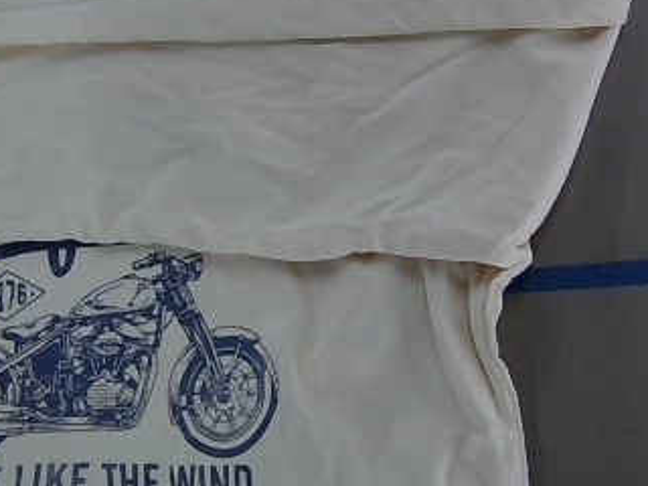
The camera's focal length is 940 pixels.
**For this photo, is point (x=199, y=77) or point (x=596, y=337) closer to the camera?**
point (x=596, y=337)

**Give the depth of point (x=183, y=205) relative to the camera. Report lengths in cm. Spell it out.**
forty-one centimetres

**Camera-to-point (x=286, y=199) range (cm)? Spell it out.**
forty centimetres

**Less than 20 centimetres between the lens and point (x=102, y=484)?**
no

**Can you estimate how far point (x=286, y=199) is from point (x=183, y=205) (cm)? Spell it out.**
five centimetres

